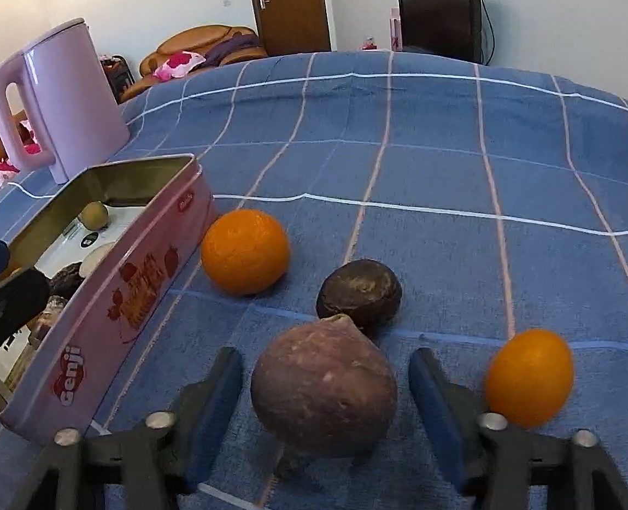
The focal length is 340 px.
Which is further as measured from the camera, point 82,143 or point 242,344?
point 82,143

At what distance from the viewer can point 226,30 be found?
3.03m

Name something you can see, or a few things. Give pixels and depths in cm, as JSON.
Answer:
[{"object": "purple round fruit", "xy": [325, 393], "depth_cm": 8.7}, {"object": "small orange", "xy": [529, 385], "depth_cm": 9.2}, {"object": "dark round fruit", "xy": [359, 294], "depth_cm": 13.7}, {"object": "tin", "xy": [128, 305], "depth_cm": 15.8}]

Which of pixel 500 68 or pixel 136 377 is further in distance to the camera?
pixel 500 68

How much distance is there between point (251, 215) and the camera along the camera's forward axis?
0.17 metres

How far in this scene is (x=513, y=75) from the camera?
254mm

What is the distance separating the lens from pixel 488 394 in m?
0.11

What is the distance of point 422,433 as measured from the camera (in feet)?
0.36

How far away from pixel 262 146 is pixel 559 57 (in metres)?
1.24

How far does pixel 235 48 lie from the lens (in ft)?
9.43

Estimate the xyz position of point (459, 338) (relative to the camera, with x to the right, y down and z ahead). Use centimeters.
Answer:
(6.6, 3.7, 13.8)

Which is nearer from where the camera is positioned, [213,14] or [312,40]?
[213,14]

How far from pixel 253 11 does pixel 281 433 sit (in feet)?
14.30

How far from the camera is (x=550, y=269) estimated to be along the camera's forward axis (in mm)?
153

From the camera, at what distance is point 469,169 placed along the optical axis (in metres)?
0.23

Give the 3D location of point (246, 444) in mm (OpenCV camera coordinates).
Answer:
(-27, 75, 117)

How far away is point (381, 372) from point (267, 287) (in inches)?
3.43

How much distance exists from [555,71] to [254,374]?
1406mm
